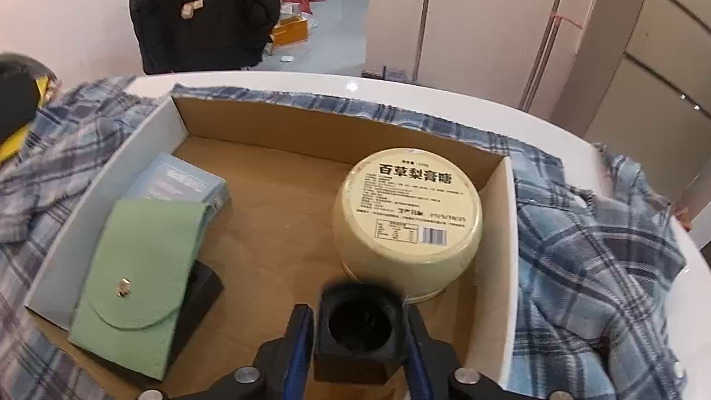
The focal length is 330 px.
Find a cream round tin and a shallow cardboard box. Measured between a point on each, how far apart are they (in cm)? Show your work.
Cream round tin: at (406, 222), depth: about 14.0 cm
Shallow cardboard box: at (106, 194), depth: about 16.8 cm
Difference in the image plane: about 18.5 cm
Depth difference = 16.8 - 14.0 = 2.8 cm
Distance = sqrt(difference in the image plane^2 + depth difference^2) = sqrt(18.5^2 + 2.8^2) = 18.7 cm
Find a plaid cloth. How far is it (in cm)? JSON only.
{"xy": [592, 275], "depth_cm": 15.5}
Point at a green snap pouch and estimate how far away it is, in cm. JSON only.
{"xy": [142, 283], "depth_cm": 13.9}
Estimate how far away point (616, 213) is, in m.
0.186
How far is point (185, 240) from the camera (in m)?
0.152
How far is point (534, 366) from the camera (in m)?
0.149
